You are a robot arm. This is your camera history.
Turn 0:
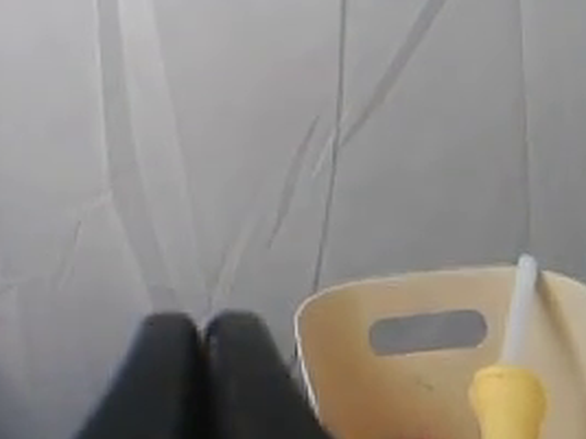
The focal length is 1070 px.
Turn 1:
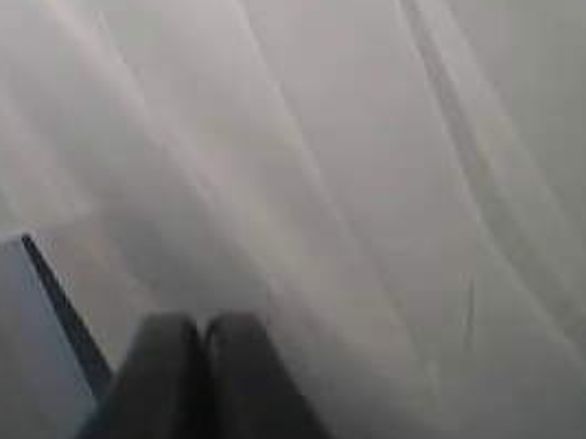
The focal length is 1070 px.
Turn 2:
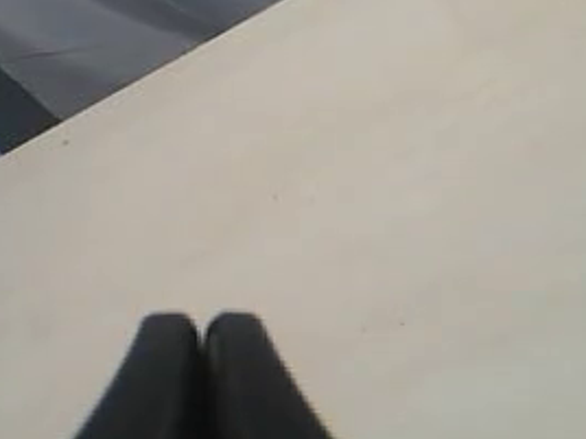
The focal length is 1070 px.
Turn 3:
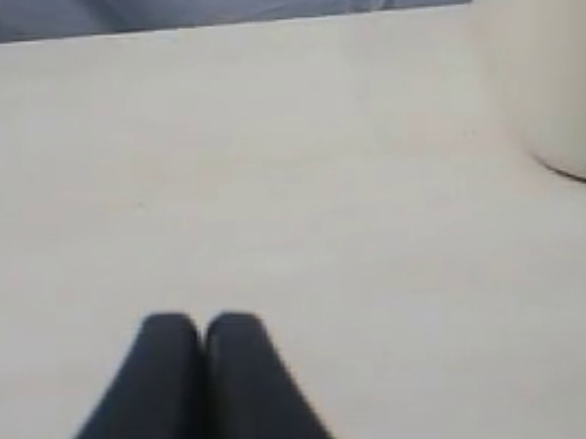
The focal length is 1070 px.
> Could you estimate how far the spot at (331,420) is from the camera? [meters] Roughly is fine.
0.40
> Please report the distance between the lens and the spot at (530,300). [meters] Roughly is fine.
0.45
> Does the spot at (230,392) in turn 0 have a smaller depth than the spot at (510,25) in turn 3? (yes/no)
Yes.
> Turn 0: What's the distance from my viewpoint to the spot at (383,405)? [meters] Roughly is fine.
0.72
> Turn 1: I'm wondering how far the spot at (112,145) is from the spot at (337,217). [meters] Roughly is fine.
0.20
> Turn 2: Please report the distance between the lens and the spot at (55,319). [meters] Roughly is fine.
0.54
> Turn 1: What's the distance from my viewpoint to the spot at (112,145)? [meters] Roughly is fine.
0.91
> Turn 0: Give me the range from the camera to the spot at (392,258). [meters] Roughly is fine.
0.85
